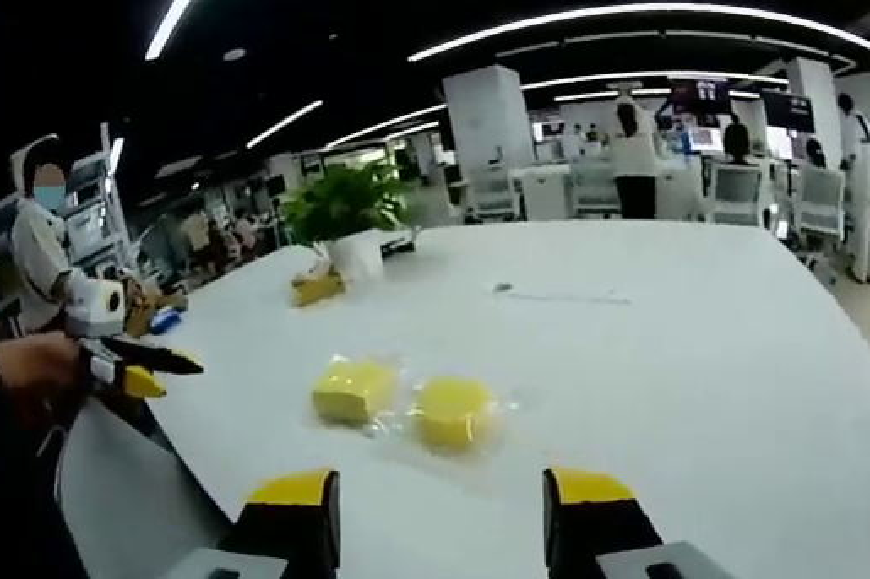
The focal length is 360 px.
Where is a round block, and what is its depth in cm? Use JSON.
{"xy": [451, 411], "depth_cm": 34.1}
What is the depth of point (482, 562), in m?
0.219
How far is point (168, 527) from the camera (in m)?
0.250
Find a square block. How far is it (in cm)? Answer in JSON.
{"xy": [353, 389], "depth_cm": 40.3}
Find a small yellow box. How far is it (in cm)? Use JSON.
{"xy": [311, 284], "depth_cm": 85.2}
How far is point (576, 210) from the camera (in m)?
3.033
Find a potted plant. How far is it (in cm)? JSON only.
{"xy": [347, 211], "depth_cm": 83.3}
